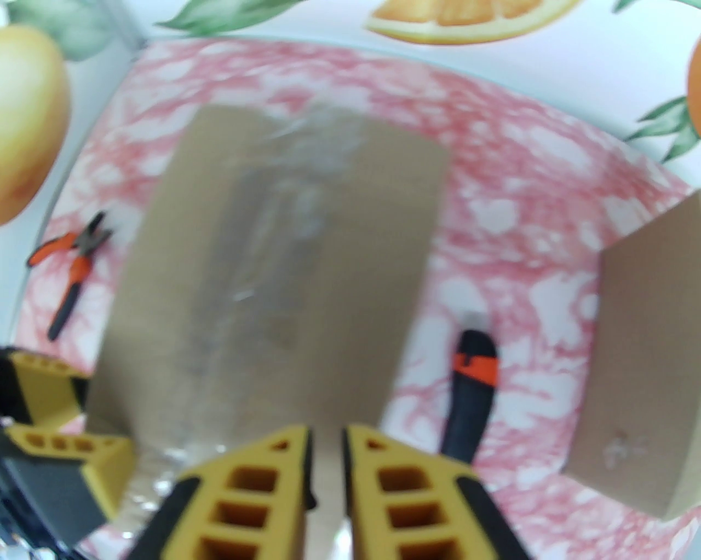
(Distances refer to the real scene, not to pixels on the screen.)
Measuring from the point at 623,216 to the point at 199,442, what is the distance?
44.3 cm

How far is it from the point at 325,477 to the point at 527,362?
0.756ft

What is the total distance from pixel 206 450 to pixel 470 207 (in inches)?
11.48

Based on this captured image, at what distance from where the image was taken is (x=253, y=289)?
14.7 centimetres

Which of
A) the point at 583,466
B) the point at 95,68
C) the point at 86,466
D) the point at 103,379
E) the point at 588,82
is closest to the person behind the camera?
the point at 86,466

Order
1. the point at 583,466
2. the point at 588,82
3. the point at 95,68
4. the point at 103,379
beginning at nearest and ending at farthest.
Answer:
1. the point at 103,379
2. the point at 583,466
3. the point at 588,82
4. the point at 95,68

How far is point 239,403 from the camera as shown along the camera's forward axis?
5.39 inches

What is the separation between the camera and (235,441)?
13.3 cm

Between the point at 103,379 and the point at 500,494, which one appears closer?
the point at 103,379

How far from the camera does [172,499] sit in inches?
2.18

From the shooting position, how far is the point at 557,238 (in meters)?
0.303

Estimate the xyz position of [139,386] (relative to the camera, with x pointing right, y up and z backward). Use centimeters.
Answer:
(-8.7, -5.7, -14.3)

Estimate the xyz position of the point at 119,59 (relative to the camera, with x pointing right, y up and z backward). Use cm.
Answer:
(-34.8, 34.0, -45.1)

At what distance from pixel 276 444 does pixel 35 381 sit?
171mm

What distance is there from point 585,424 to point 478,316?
0.155 meters

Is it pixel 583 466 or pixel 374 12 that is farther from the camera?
pixel 374 12

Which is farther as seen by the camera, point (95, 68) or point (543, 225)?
point (95, 68)

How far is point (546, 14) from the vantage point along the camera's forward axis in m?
0.245

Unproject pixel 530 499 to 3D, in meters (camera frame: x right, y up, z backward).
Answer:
(0.189, -0.222, -0.241)

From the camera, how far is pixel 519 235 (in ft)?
1.007

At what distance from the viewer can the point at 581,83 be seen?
305 millimetres

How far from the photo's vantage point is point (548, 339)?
280 millimetres

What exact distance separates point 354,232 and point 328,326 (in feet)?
0.131
